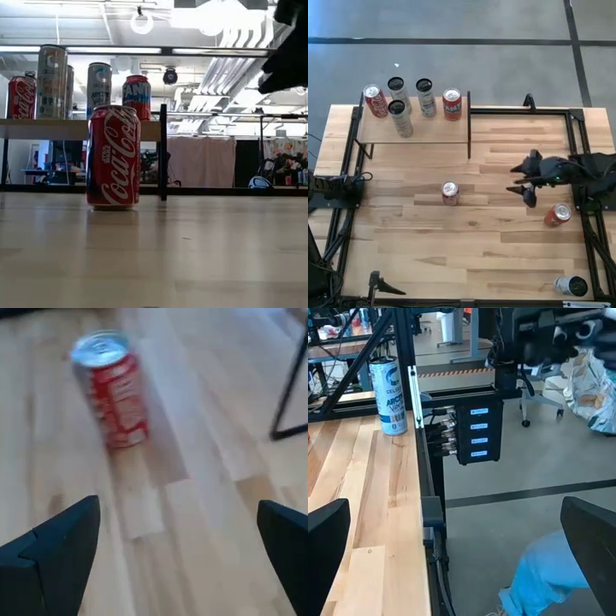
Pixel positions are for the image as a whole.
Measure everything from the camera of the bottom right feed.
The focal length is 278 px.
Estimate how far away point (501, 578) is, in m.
1.25
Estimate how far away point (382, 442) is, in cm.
59.7
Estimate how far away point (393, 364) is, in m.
0.54
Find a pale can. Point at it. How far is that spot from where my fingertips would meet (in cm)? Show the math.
Where the fingertips would meet: at (456, 512), depth ~ 11.0 cm
Pale can: at (387, 393), depth ~ 56.0 cm
Ahead = object depth - fingertip depth = 56.0 - 11.0 = 45.0 cm
Right of the fingertips ~ -9.6 cm
Down from the fingertips ~ -16.1 cm
Total distance = sqrt(ahead**2 + right**2 + down**2) = sqrt(45.0**2 + (-9.6)**2 + (-16.1)**2) = 48.7 cm
